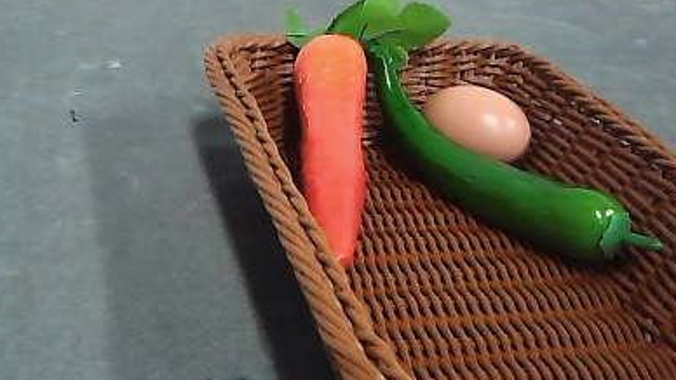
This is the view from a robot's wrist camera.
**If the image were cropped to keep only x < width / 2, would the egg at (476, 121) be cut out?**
Yes

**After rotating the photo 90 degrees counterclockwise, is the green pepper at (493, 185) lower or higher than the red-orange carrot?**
Higher

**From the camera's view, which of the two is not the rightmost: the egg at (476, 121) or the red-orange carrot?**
The red-orange carrot

